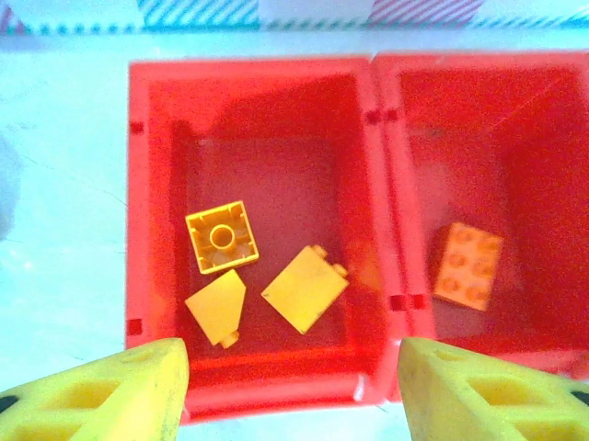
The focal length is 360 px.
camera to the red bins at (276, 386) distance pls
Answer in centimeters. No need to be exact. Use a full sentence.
Judging by eye, the red bins at (276, 386) are 18 centimeters from the camera.

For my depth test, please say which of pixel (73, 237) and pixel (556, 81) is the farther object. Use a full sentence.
Between pixel (73, 237) and pixel (556, 81), the object deeper in the scene is pixel (73, 237).

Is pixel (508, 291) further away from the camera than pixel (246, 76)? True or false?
True

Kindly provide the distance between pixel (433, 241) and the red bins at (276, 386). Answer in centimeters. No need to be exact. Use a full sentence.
Pixel (433, 241) and the red bins at (276, 386) sit about 14 centimeters from each other.

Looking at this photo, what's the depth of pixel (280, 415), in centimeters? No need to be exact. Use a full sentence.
From where the picture was taken, pixel (280, 415) is about 22 centimeters away.

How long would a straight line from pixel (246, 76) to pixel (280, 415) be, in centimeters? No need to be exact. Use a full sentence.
The segment joining pixel (246, 76) and pixel (280, 415) has a length of 20 centimeters.

